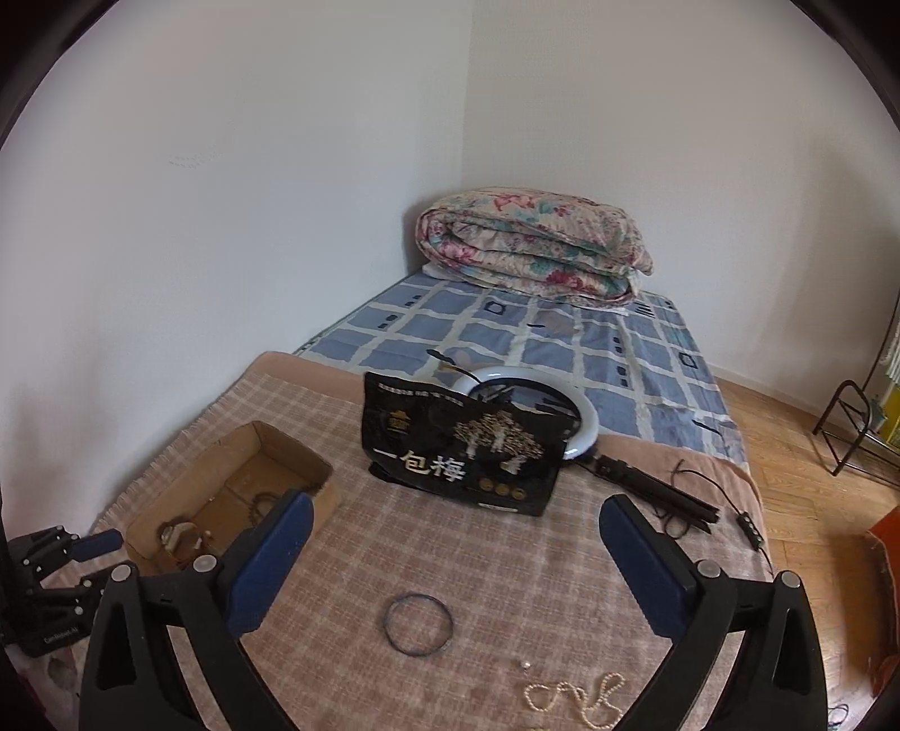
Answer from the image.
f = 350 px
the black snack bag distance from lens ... 15.4 inches.
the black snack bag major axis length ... 9.1 inches.
